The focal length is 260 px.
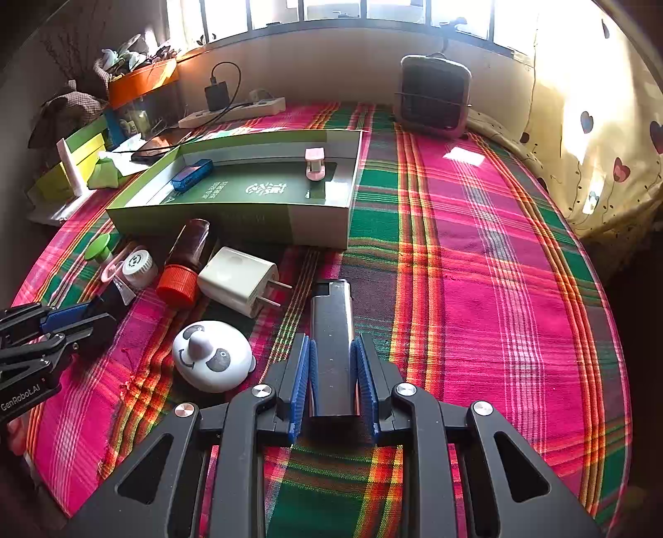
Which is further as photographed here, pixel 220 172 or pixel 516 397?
pixel 220 172

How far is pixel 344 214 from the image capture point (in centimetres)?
15.2

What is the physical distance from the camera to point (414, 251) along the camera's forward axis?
172 millimetres

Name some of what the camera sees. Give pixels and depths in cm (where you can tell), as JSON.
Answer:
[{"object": "plaid tablecloth", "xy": [476, 257], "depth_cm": 16.9}, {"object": "heart-patterned curtain", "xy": [601, 137]}, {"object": "small heater", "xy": [433, 97], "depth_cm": 29.1}, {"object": "power strip", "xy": [236, 111], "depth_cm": 42.8}]

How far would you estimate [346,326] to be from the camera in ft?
0.41

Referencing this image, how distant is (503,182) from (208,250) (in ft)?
1.08

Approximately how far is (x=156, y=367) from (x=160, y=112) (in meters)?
0.74

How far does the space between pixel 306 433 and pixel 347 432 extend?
0.75 inches

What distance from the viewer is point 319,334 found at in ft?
0.40

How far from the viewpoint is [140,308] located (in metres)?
0.15

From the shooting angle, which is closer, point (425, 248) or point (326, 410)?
point (326, 410)

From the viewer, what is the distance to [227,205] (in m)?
0.16

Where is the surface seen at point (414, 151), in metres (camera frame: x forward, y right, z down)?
(0.291, 0.110, -0.165)

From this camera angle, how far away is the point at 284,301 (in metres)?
0.15

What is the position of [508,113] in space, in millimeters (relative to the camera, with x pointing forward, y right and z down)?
(375, 401, -370)

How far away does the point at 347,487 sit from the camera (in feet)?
0.28

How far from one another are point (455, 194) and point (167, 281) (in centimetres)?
25.6

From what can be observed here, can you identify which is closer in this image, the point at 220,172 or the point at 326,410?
the point at 326,410
